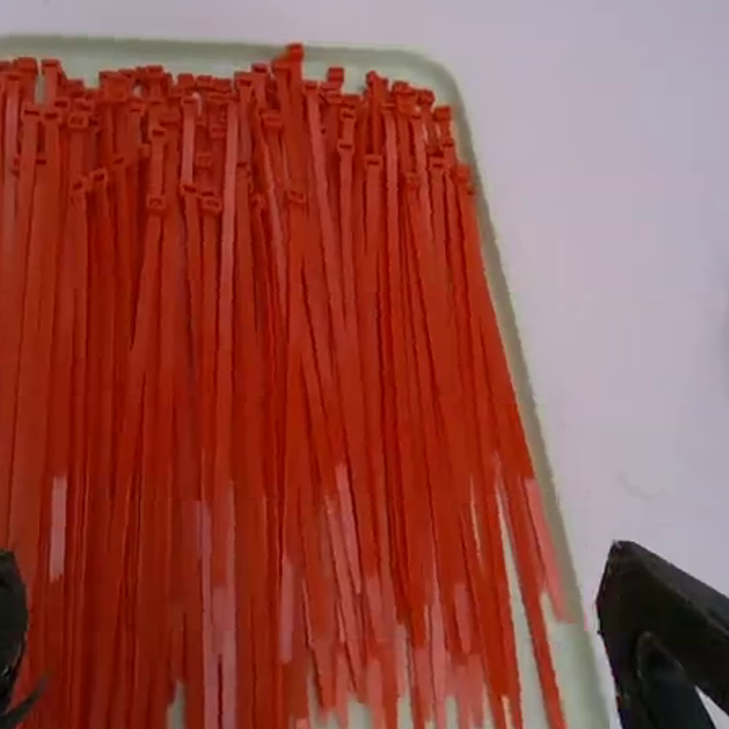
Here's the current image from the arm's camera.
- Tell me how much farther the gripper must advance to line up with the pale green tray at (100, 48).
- ~29.7 centimetres.
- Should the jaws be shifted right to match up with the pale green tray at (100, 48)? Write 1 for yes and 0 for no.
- 0
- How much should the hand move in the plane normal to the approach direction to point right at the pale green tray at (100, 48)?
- 11.1 centimetres to the left, then 6.9 centimetres up.
